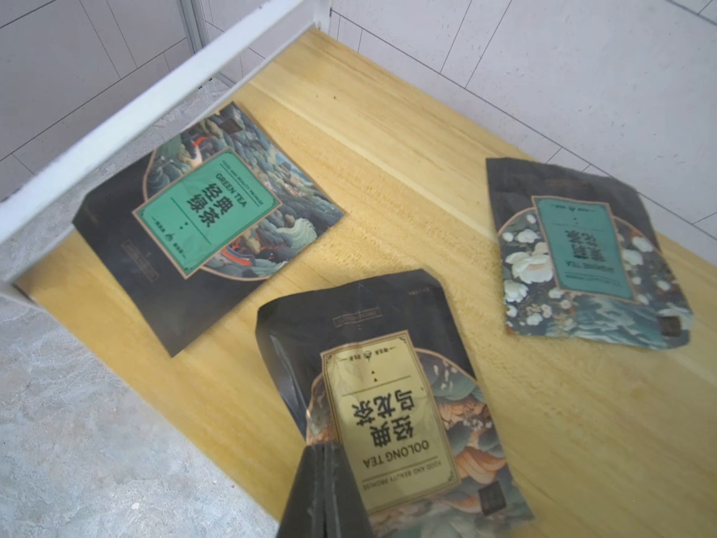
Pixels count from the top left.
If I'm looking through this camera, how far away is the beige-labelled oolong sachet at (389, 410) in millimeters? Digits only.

112

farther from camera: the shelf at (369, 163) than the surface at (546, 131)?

no

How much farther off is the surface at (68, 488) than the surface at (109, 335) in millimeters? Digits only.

214

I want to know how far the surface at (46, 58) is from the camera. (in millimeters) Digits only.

403

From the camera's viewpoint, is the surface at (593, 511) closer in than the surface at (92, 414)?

yes

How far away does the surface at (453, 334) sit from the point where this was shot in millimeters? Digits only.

130

